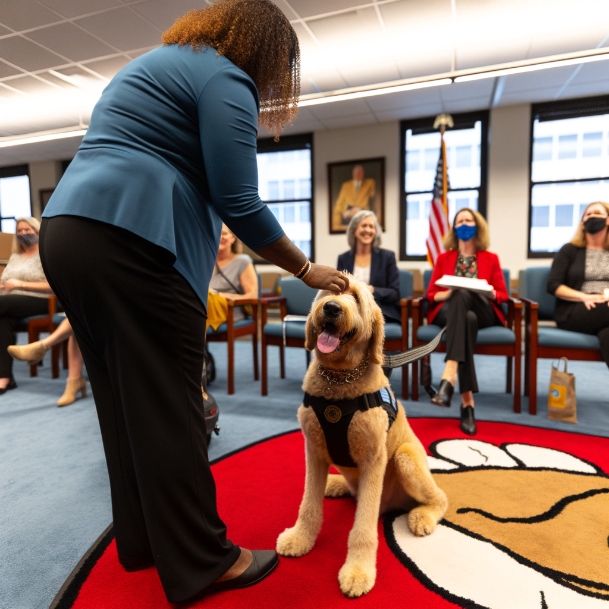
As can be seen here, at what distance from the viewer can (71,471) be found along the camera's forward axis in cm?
199

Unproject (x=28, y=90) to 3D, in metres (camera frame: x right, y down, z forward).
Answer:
(-3.74, -2.91, 5.39)

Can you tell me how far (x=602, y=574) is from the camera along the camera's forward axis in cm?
125

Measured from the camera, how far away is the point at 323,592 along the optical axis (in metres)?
1.18

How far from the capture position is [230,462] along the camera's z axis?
2.04m

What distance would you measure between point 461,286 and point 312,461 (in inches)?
73.2

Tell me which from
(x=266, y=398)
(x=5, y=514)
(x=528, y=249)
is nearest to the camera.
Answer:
(x=5, y=514)

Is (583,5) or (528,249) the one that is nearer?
(583,5)

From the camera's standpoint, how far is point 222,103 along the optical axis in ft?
2.94

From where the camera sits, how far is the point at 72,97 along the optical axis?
564cm

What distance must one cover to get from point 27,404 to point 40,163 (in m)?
7.36

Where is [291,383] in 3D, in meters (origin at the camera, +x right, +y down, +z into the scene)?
(-0.12, 0.72, 3.59)

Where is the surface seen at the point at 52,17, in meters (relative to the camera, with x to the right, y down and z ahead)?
(-2.40, -2.74, 3.79)

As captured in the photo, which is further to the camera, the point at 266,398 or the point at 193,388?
the point at 266,398

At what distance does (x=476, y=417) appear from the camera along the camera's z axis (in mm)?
2648

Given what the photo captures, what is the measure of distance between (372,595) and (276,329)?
7.11 feet

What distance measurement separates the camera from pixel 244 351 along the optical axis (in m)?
5.07

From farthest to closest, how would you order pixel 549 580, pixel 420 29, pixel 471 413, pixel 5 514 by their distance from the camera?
pixel 420 29 > pixel 471 413 > pixel 5 514 > pixel 549 580

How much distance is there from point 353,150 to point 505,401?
487 centimetres

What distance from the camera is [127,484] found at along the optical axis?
3.62 ft

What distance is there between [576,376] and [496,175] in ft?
11.2

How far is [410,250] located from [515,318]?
12.5 ft
